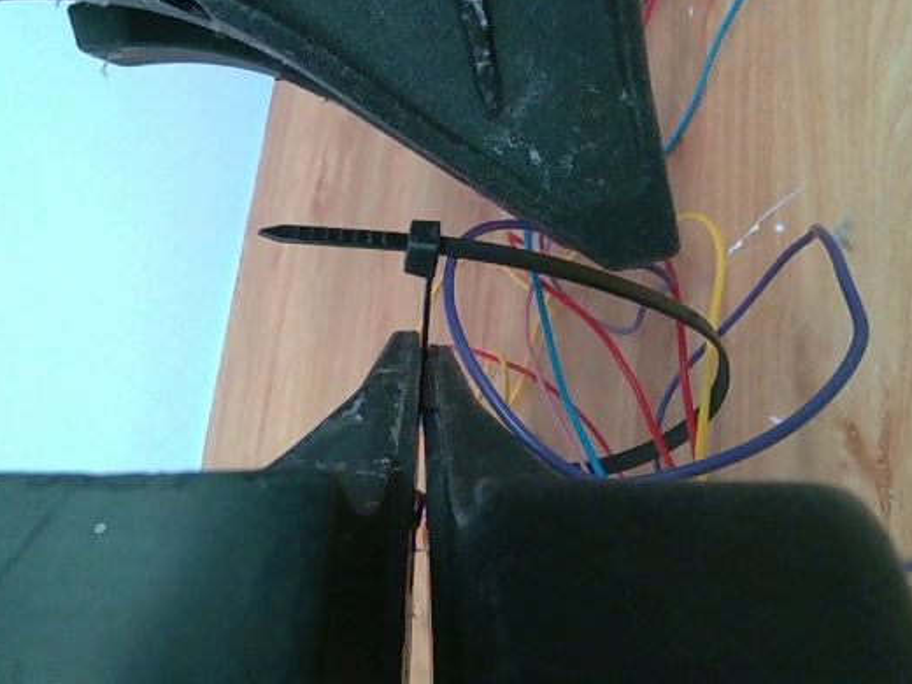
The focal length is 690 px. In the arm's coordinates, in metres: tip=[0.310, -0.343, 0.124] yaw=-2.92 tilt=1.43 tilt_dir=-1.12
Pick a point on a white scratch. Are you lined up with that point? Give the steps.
White scratch: pixel (795, 192)
Going straight down, the gripper lands at: (702, 414)
Gap right in the image: about 0.037 m
Gap up in the image: about 0.058 m
Image right, in the arm's axes = (cos(yaw), sin(yaw)) = (cos(-2.92), sin(-2.92)) = (-0.976, -0.220)
Image up, in the arm's axes = (-sin(yaw), cos(yaw)) = (0.220, -0.976)
Move = gap right * image right + gap up * image up = 0.037 * (-0.976, -0.220) + 0.058 * (0.220, -0.976) = (-0.023, -0.065) m
Target = tip + move = (0.310, -0.343) + (-0.023, -0.065) = (0.287, -0.408) m
Distance to move = sqrt((-0.023)^2 + (-0.065)^2) = 0.069 m
Lined up (within 0.02 m)? 0.069 >= 0.02, so no
